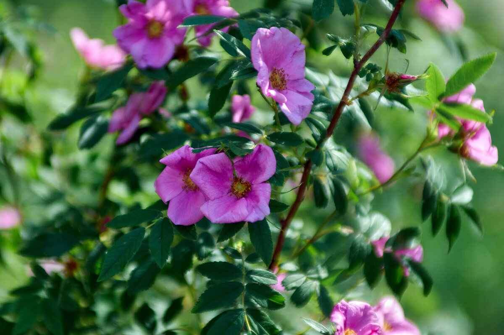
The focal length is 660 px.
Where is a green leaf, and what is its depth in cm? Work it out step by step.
Position in the image: (48, 245)
Edges: (19, 250), (77, 240)
Span in the image = sqrt((77 - 19)^2 + (250 - 240)^2) = 59 px
Actual span: about 4.1 cm
Depth = focal length * actual span / span in the image = 660 * 4.1 / 59 = 45.9 cm
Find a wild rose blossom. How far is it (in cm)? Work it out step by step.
Position in the image: (282, 71)
Edges: (265, 28), (302, 120)
Span in the image = sqrt((302 - 265)^2 + (120 - 28)^2) = 99 px
Actual span: about 6.0 cm
Depth = focal length * actual span / span in the image = 660 * 6.0 / 99 = 40.0 cm
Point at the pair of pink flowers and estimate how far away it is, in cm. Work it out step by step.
Position in the image: (216, 185)
Edges: (155, 188), (269, 184)
Span in the image = sqrt((269 - 155)^2 + (188 - 184)^2) = 114 px
Actual span: about 6.6 cm
Depth = focal length * actual span / span in the image = 660 * 6.6 / 114 = 38.2 cm
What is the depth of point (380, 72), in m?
0.38
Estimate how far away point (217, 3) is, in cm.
46.2
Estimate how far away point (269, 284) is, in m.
0.40
